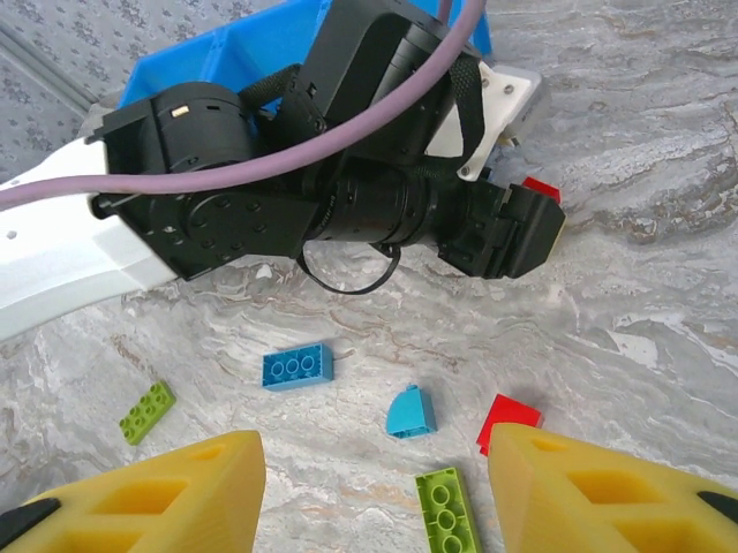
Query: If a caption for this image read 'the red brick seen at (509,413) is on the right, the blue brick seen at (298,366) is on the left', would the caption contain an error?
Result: no
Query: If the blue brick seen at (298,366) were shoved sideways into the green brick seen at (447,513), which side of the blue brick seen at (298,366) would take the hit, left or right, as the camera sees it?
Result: right
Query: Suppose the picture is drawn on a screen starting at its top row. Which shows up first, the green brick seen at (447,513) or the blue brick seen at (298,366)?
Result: the blue brick
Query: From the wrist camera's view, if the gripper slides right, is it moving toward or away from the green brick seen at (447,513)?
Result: toward
